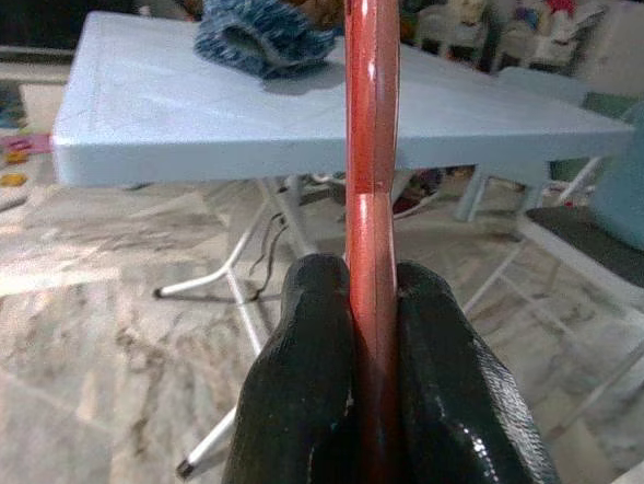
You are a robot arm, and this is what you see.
### Find out if the red bar seen at (371,196) is farther than 0.039 metres from the camera
yes

### the depth at pixel (22,371), in m?
about 0.987 metres

### From this vantage point, how far off is pixel (90,347), in m?
about 1.063 metres

### depth from camera for pixel (235,359)
Answer in m.
about 1.089 metres

### Give me the depth of pixel (217,151). Answer in m.
about 0.445 metres

### From this vantage point, how far off is pixel (192,476), in m?
about 0.852 metres

